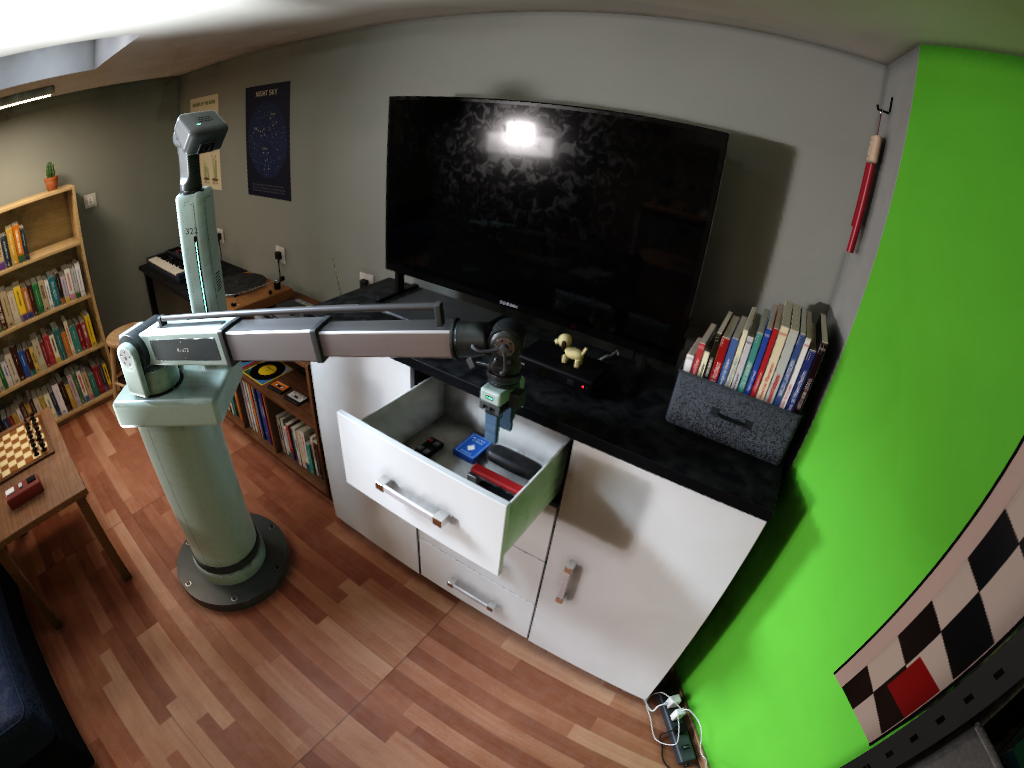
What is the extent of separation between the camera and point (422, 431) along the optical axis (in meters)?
1.347

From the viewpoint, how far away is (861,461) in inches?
30.87

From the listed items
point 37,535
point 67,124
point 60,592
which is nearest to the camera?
point 60,592

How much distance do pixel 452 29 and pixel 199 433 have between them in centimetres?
145.1

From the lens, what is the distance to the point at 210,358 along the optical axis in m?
1.032

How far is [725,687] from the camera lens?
1.143m

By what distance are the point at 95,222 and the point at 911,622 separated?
3.606 meters

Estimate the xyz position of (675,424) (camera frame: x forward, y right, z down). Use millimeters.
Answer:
(1085, 372, 92)

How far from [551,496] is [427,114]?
1.072 meters

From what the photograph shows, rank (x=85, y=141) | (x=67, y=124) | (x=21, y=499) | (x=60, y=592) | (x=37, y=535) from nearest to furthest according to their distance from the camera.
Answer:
(x=21, y=499) < (x=60, y=592) < (x=37, y=535) < (x=67, y=124) < (x=85, y=141)

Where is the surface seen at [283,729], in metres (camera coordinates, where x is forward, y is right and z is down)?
(1.157, -0.705, 1.067)

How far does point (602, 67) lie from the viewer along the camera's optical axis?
1109 millimetres

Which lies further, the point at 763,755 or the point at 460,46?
the point at 460,46

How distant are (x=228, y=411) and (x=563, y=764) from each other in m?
2.304

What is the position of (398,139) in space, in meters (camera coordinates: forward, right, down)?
(1.313, -0.334, -0.720)

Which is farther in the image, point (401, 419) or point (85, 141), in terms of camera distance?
point (85, 141)

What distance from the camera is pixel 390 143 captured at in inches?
52.53

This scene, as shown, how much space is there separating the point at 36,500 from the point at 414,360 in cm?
147.4

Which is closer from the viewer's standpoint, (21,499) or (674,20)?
(674,20)

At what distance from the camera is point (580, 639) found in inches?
53.91

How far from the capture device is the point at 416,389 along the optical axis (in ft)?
4.157

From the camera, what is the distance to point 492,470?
4.066ft

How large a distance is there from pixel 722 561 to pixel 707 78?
113.5 cm
